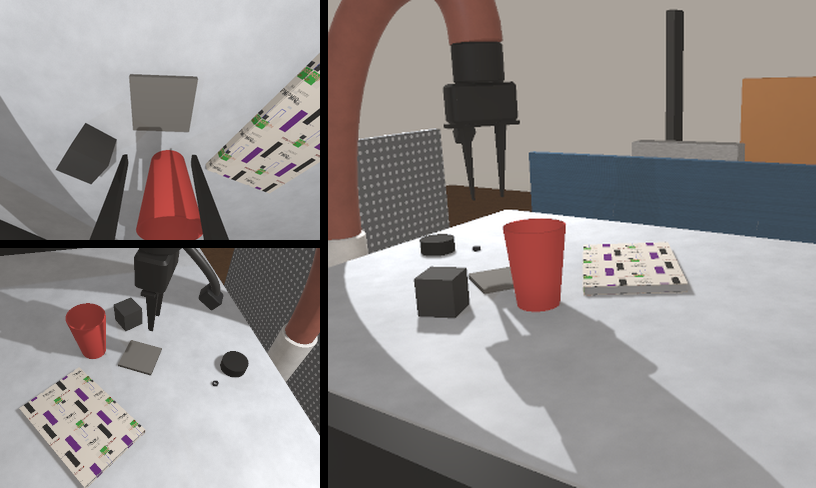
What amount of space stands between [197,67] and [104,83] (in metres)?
0.116

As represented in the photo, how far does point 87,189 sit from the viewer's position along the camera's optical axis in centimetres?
35.4

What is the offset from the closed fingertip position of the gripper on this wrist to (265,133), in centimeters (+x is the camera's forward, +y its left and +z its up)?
(12.8, -14.8, 0.7)

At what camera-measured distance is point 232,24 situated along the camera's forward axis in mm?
179

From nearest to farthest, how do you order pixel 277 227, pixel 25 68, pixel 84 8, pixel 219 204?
pixel 84 8 → pixel 25 68 → pixel 219 204 → pixel 277 227

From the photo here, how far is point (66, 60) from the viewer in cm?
20.2

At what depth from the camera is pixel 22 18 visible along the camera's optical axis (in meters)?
0.177

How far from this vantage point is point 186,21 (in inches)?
6.97

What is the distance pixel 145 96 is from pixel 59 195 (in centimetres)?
31.0

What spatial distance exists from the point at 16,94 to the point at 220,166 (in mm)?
314

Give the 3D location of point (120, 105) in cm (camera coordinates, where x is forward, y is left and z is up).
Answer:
(23.6, 5.4, 2.0)

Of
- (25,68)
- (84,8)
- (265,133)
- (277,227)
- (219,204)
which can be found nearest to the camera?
(84,8)

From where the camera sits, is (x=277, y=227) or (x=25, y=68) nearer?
(x=25, y=68)

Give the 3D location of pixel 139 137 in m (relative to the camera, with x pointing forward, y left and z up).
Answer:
(0.269, 0.031, -0.027)

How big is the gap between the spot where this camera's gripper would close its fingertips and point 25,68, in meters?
0.204

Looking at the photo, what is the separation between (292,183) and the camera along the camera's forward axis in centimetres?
33.4

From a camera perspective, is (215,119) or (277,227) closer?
(215,119)

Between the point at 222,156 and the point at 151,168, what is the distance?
11.3 centimetres

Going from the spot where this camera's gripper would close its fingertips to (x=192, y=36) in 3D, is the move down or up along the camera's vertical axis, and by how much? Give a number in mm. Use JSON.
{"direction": "up", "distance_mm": 115}

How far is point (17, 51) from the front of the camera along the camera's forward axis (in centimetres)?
19.6

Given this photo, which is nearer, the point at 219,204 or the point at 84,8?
the point at 84,8

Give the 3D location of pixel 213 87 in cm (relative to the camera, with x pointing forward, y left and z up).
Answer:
(21.9, -6.7, 4.1)

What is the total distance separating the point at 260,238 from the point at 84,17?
635mm

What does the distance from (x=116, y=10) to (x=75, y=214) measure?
17.40 inches

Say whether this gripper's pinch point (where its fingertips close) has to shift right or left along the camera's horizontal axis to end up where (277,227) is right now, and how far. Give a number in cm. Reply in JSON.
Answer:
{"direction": "right", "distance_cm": 29.9}

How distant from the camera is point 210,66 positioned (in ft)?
0.669

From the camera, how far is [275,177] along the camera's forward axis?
30.2 cm
